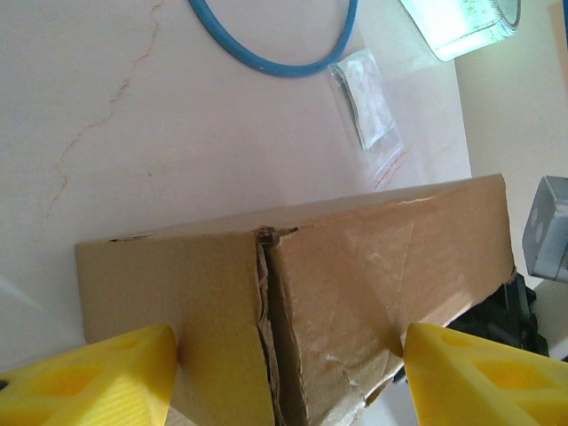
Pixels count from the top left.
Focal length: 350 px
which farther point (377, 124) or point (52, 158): point (377, 124)
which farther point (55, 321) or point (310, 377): point (55, 321)
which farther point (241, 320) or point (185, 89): point (185, 89)
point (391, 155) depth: 15 in
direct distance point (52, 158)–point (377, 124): 12 in
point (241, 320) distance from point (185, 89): 7 in
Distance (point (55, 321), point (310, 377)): 6 in
